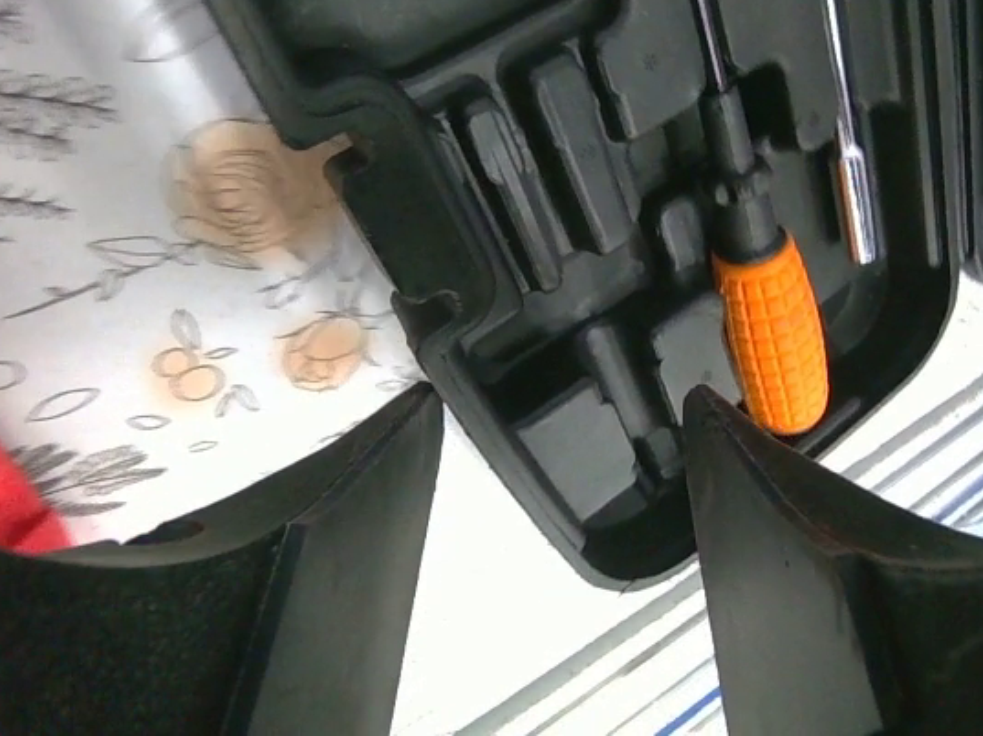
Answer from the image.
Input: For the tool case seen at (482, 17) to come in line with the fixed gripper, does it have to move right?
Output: Yes.
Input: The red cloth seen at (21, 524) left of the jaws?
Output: Yes.
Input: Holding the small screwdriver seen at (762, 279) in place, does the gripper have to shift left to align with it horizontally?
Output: No.
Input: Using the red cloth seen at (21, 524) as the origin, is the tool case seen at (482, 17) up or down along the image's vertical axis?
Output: Up.
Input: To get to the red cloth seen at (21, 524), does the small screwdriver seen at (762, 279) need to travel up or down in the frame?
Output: Down.
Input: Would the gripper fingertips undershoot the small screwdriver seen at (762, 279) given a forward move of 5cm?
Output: No.
